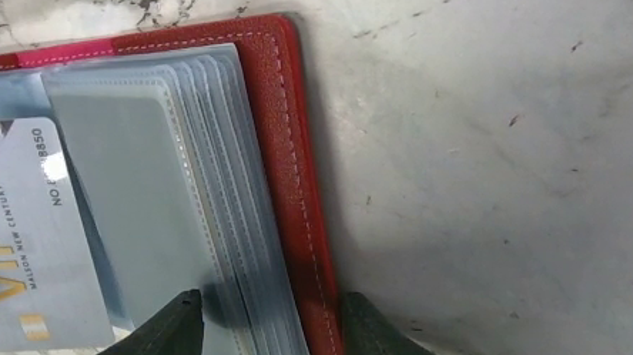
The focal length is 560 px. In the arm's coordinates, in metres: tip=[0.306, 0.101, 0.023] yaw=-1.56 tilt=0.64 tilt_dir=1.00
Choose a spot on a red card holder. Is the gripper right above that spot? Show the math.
Red card holder: at (265, 40)
Spot straight below the gripper: (272, 303)
Offset right in the picture ~ -0.002 m
Offset up in the picture ~ 0.066 m
Picture right, in the arm's axes = (cos(yaw), sin(yaw)) = (cos(-1.56), sin(-1.56)) = (0.011, -1.000)
Picture up, in the arm's axes = (-sin(yaw), cos(yaw)) = (1.000, 0.011)
Move = offset right * picture right + offset up * picture up = -0.002 * (0.011, -1.000) + 0.066 * (1.000, 0.011) = (0.066, 0.003) m
Goal = tip + move = (0.306, 0.101) + (0.066, 0.003) = (0.372, 0.104) m
Length of the move = sqrt(0.066**2 + 0.003**2) = 0.066 m
Lined up (within 0.02 m)? 0.066 >= 0.02, so no
